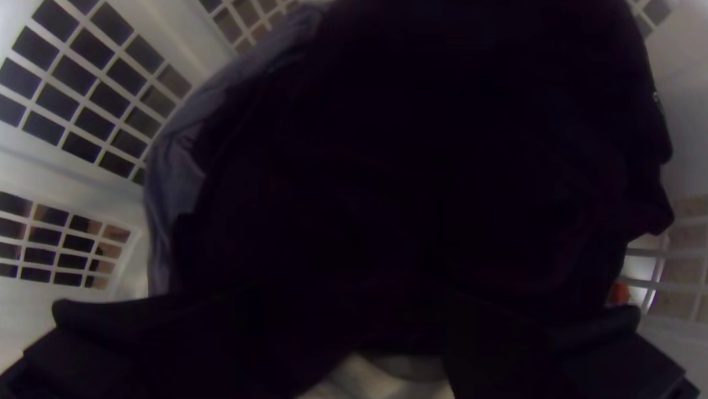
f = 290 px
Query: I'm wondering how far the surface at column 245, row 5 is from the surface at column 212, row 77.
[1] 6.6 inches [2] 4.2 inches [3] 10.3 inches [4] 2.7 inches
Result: [4]
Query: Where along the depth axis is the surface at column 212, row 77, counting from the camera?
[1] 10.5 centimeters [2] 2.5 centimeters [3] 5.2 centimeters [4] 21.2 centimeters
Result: [4]
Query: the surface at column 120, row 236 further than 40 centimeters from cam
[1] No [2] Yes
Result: [1]
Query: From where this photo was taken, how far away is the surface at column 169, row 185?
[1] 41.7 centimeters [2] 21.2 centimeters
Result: [2]
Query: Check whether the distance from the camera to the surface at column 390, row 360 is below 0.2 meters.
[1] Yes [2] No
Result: [1]
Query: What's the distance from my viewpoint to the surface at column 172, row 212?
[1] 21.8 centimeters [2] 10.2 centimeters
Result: [1]
